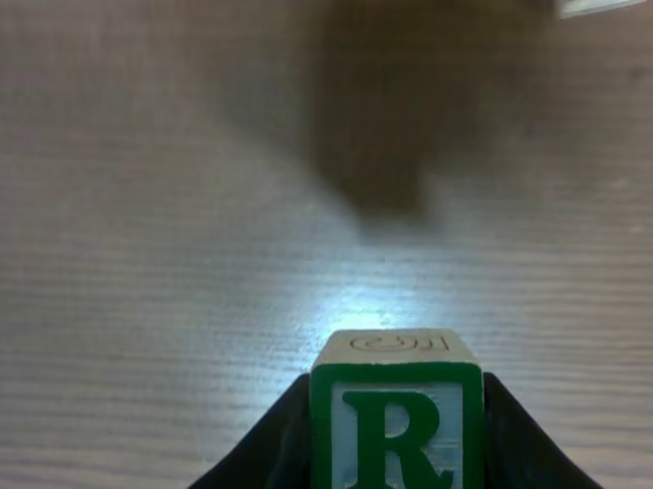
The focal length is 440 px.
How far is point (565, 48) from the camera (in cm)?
13.9
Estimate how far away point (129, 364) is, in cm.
16.0
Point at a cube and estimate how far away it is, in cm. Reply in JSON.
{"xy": [395, 379], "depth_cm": 7.5}
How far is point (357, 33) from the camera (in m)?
0.136
